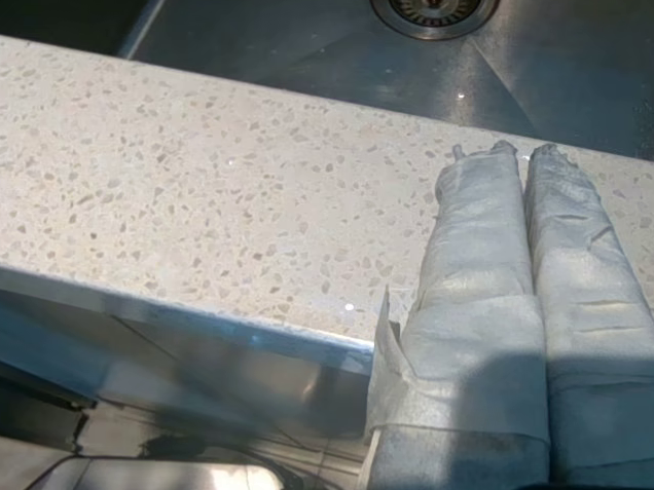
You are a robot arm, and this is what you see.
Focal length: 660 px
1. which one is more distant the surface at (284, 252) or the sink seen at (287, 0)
the sink seen at (287, 0)
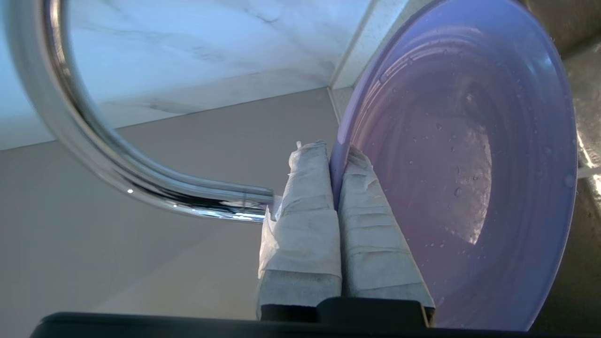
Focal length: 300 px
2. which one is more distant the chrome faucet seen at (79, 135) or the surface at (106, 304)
the surface at (106, 304)
